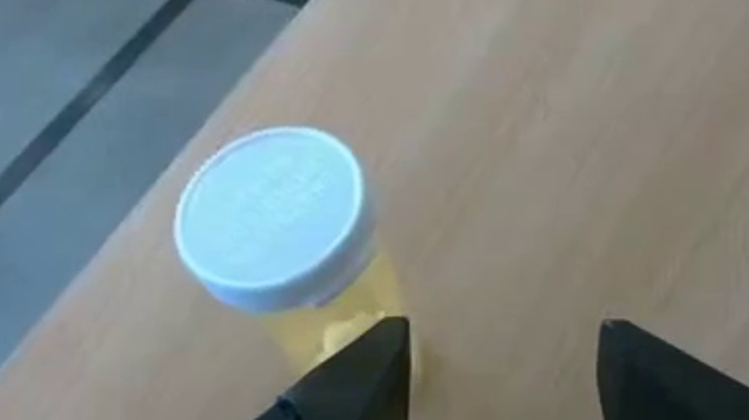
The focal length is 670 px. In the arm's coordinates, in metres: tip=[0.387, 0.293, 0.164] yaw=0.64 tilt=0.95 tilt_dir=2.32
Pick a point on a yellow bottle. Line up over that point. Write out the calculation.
Yellow bottle: pixel (276, 241)
Going straight down, the gripper lands at: (528, 411)
Gap right in the picture ~ -0.028 m
Gap up in the picture ~ 0.001 m
Picture right, in the arm's axes = (cos(yaw), sin(yaw)) = (cos(0.64), sin(0.64)) = (0.802, 0.597)
Picture up, in the arm's axes = (-sin(yaw), cos(yaw)) = (-0.597, 0.802)
Move = gap right * picture right + gap up * picture up = -0.028 * (0.802, 0.597) + 0.001 * (-0.597, 0.802) = (-0.023, -0.016) m
New position = tip + move = (0.387, 0.293) + (-0.023, -0.016) = (0.364, 0.277) m
Length of the move = sqrt((-0.023)**2 + (-0.016)**2) = 0.028 m
Lined up before moving (within 0.02 m)? 0.028 >= 0.02, so no
